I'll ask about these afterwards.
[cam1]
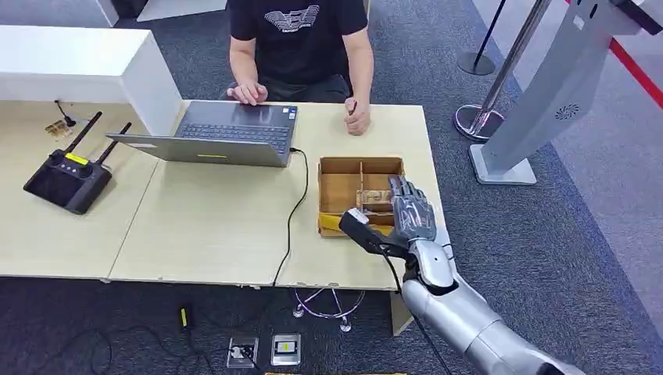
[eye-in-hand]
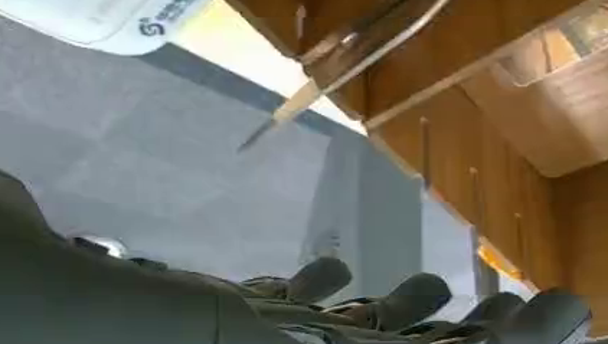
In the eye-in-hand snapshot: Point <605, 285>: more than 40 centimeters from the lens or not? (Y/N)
N
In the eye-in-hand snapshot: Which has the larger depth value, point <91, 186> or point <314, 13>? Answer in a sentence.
From the camera's viewpoint, the farther of point <91, 186> and point <314, 13> is point <91, 186>.
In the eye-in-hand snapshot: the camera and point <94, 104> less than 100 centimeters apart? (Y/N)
N
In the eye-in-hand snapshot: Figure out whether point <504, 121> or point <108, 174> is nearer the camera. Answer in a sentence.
The nearer to the camera, of point <108, 174> and point <504, 121>, is point <504, 121>.
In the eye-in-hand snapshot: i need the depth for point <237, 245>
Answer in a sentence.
The distance between the lens and point <237, 245> is 296 centimeters.
